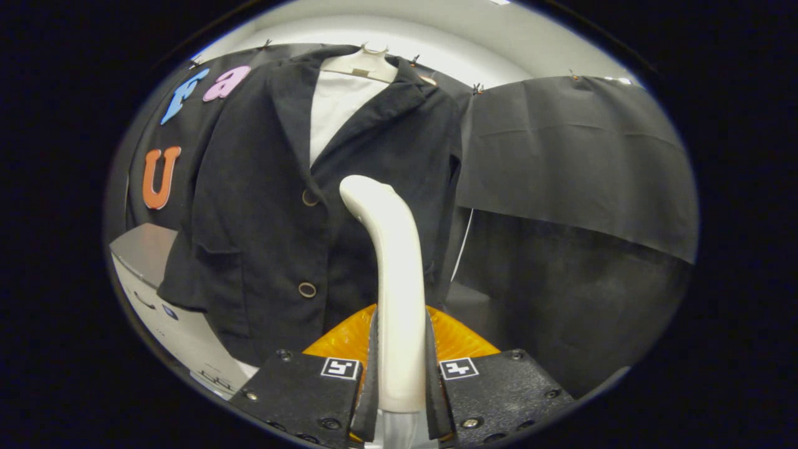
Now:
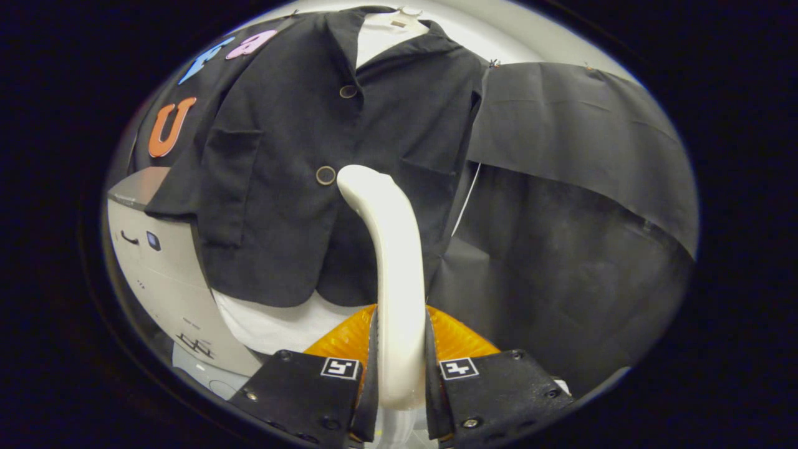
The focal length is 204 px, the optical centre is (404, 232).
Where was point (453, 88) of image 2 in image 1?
[427, 157]
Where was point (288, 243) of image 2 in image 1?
[290, 338]
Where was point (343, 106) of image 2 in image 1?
[308, 216]
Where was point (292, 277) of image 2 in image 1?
hidden
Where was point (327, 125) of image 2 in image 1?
[298, 240]
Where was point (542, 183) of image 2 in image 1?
[536, 225]
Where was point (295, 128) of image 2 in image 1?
[268, 246]
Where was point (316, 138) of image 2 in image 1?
[290, 254]
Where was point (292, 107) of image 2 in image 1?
[259, 224]
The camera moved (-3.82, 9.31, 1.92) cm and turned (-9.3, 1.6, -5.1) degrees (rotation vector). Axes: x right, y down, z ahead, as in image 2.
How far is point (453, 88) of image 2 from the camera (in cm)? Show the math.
In image 1: (427, 157)
Lens distortion: too large to triangulate
Depth ≈ 21.5 cm
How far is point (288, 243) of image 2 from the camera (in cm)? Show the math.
In image 1: (290, 338)
Lens distortion: too large to triangulate
Depth ≈ 19.1 cm
